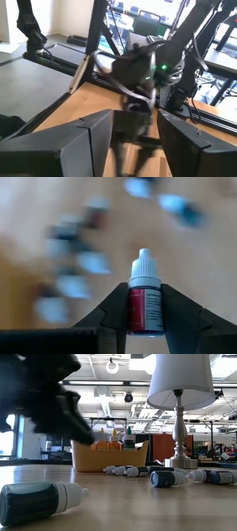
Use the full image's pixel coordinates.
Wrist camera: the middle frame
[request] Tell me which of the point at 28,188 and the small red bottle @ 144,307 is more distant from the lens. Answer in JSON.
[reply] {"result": "point at 28,188"}
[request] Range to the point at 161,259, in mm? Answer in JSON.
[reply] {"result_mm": 181}
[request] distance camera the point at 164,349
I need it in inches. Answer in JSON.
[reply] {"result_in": 6}
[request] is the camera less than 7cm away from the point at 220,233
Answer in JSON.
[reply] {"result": false}
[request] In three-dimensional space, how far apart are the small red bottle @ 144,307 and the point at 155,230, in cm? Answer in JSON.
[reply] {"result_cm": 13}
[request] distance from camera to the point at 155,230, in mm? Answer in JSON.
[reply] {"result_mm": 203}
